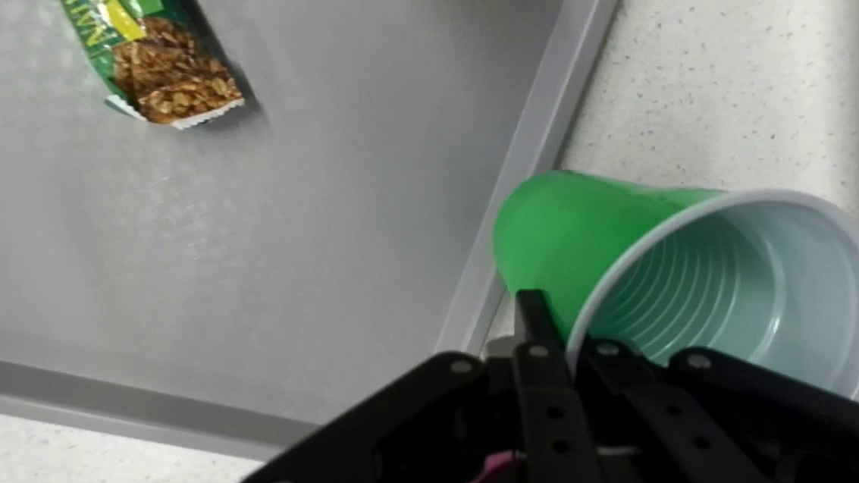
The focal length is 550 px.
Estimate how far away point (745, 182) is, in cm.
32.5
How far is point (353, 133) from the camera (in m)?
0.274
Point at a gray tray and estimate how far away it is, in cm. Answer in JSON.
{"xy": [215, 271], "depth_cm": 28.1}
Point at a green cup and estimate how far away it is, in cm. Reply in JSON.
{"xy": [681, 289], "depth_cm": 20.8}
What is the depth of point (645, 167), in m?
0.311
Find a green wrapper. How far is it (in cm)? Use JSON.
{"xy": [172, 86], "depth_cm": 23.9}
